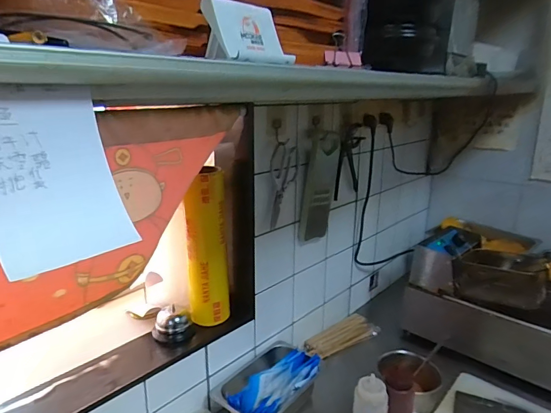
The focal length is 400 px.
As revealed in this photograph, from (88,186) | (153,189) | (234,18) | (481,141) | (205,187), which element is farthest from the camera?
(481,141)

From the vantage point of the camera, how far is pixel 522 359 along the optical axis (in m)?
1.02

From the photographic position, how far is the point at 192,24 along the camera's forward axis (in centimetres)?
44.3

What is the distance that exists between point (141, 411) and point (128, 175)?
46.9cm

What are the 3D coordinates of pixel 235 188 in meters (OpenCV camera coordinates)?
(-0.093, -0.042, 0.929)

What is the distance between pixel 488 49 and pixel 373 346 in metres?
0.95

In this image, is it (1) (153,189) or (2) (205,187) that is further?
(2) (205,187)

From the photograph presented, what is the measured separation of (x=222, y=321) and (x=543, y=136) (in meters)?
1.23

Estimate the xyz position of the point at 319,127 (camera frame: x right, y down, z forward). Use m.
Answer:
(0.114, -0.201, 1.013)

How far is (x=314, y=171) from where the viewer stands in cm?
101.0

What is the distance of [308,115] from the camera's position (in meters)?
0.96

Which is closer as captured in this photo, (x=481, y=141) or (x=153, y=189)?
(x=153, y=189)

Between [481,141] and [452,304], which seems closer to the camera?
[452,304]

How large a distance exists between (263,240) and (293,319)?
0.838ft

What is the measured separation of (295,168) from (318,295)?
421 mm

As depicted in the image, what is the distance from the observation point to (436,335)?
1154 mm

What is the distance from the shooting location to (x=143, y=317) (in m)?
0.95

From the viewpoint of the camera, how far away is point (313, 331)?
1178 mm

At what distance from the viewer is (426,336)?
1.18m

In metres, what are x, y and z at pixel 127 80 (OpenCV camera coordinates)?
(-0.105, -0.090, 0.281)

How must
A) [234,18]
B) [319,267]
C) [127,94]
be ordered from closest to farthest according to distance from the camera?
[127,94], [234,18], [319,267]

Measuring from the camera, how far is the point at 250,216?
90.8cm

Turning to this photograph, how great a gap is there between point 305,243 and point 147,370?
0.48 m
